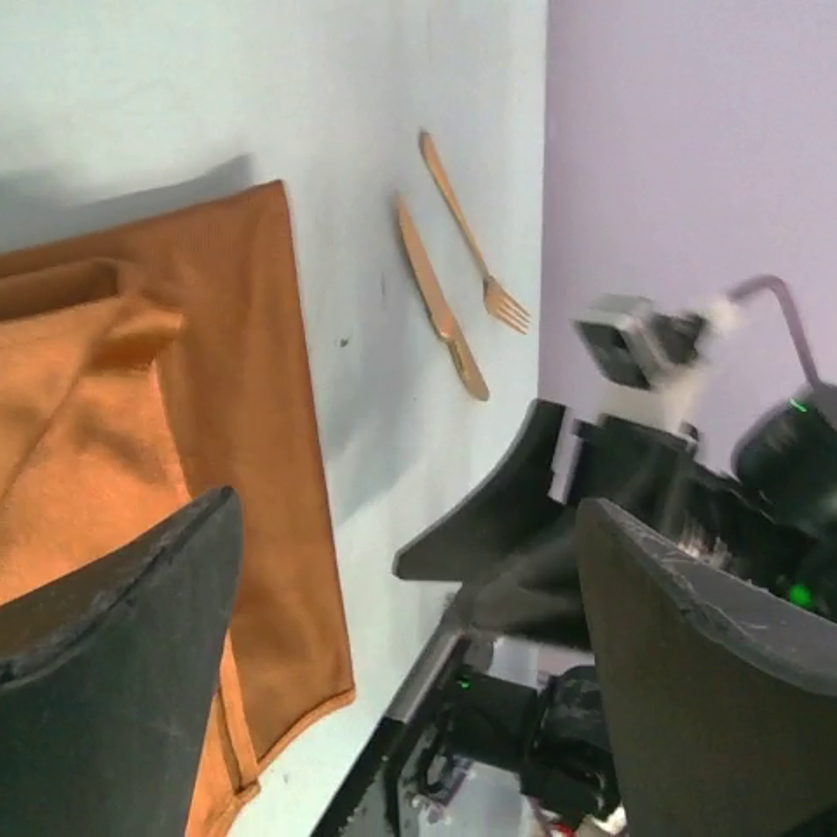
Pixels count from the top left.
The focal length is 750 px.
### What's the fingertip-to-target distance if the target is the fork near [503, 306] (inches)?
17.3 in.

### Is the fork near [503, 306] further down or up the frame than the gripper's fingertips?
The fork near [503, 306] is further up in the frame.

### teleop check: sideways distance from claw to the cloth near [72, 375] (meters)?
I'd say 0.087 m to the left.

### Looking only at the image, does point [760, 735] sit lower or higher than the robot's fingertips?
In the image, point [760, 735] appears lower than the robot's fingertips.

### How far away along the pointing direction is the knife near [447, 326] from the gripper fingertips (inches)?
Looks like 10.3 in.

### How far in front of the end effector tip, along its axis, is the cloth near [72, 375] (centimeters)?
5.0 cm or so.

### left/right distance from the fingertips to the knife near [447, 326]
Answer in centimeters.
I'd say 2.1 cm to the right.

